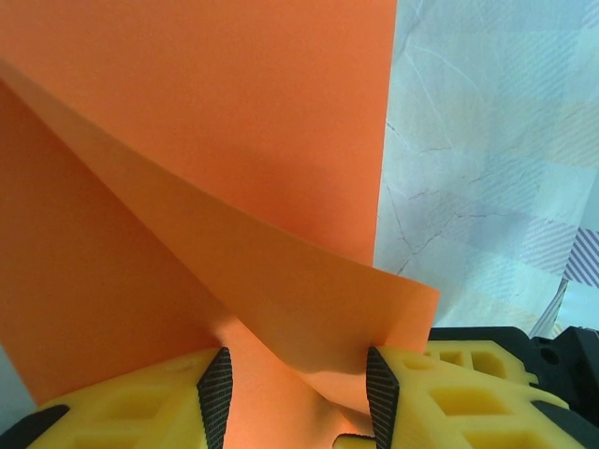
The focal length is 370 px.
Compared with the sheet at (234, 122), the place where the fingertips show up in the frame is lower.
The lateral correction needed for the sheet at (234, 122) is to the left.
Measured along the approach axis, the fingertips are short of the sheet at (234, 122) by 0.3 in.
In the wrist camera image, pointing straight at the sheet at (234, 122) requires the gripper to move up.
